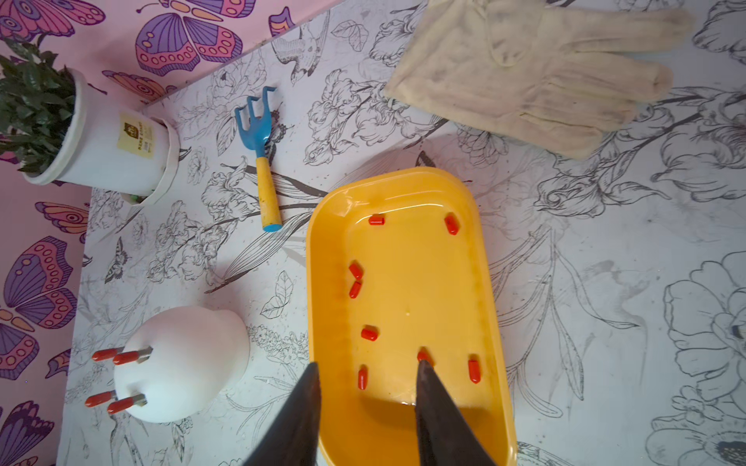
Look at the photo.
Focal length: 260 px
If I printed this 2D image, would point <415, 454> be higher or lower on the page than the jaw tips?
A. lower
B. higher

A.

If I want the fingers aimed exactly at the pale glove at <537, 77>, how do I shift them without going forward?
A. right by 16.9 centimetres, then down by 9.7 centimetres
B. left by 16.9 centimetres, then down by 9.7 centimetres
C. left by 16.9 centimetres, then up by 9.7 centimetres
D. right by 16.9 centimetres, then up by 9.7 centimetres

D.

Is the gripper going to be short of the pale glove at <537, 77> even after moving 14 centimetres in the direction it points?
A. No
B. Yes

B.

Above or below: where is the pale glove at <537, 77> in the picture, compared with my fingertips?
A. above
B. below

A.

